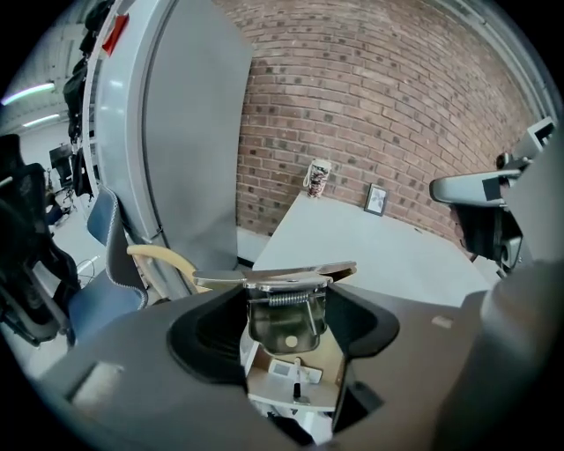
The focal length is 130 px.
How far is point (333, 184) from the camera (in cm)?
67.9
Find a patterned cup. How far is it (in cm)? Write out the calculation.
Location: (318, 178)
Edge pixels: (309, 195), (323, 159)
Apparent span = sqrt((323 - 309)^2 + (195 - 159)^2) = 39 px
Physical span ≈ 17.3 cm
Depth = focal length * physical span / apparent span = 130 * 17.3 / 39 = 57.7 cm
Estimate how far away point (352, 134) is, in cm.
53.3
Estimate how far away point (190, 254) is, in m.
0.519
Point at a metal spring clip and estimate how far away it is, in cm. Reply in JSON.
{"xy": [282, 321], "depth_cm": 7.7}
